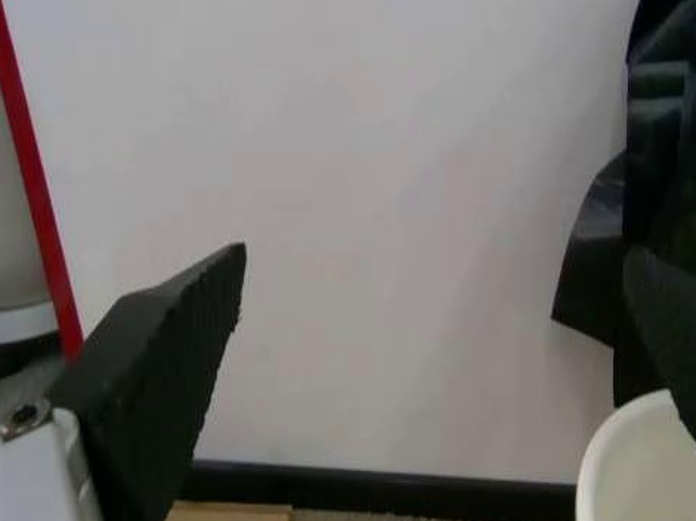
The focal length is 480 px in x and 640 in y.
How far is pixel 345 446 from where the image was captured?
0.543 metres

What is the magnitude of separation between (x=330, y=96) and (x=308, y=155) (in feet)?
0.157

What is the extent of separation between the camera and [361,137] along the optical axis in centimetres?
44.8

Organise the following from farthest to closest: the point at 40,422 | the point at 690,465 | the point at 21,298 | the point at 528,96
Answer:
the point at 21,298, the point at 528,96, the point at 690,465, the point at 40,422

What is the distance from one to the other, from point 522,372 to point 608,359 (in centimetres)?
8.4

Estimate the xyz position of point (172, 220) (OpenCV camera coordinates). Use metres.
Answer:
(-0.179, -0.031, 0.518)

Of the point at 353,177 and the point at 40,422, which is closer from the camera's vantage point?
the point at 40,422

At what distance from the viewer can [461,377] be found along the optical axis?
0.488 metres

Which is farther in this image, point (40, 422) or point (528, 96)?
point (528, 96)

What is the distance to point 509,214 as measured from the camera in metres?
0.435

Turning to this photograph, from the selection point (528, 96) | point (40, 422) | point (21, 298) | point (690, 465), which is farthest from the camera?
point (21, 298)

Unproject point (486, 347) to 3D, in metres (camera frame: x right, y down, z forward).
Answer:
(0.142, 0.066, 0.474)

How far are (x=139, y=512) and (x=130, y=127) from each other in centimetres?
47.0

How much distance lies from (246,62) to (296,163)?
8.2cm

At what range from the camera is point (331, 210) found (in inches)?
18.64

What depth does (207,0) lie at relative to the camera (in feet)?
1.463

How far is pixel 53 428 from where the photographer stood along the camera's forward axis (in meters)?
0.075

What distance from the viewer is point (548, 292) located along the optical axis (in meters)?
0.445

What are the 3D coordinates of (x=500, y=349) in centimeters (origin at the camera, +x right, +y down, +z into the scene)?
(15.5, 6.7, 47.0)

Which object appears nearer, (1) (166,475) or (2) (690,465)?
(1) (166,475)

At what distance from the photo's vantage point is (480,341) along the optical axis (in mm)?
473

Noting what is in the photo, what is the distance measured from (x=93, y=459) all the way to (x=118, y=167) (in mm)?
486

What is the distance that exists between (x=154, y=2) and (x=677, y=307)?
47.6cm
